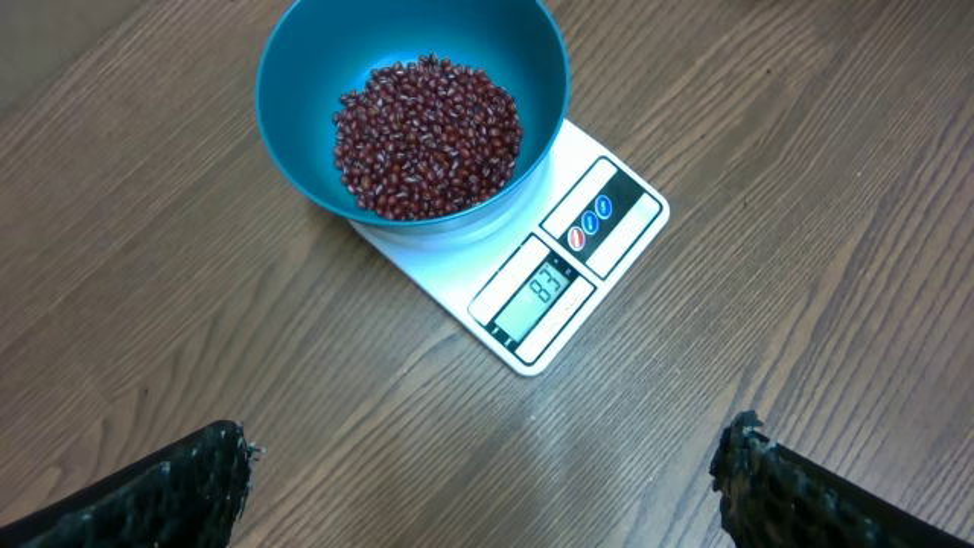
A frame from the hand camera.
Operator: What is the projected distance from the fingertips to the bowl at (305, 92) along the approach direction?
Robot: roughly 24.2 cm
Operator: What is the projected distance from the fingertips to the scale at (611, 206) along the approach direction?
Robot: roughly 24.3 cm
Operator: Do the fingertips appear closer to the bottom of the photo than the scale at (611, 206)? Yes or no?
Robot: yes
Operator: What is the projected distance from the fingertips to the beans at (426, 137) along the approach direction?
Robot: roughly 24.4 cm
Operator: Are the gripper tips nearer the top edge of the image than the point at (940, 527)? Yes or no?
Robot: yes
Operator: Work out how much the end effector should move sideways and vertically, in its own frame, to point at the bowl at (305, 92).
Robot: left: 11.0 cm and up: 4.1 cm
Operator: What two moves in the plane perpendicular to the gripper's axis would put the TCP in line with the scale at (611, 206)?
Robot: right: 8.0 cm and down: 3.1 cm
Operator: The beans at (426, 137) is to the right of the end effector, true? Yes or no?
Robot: no
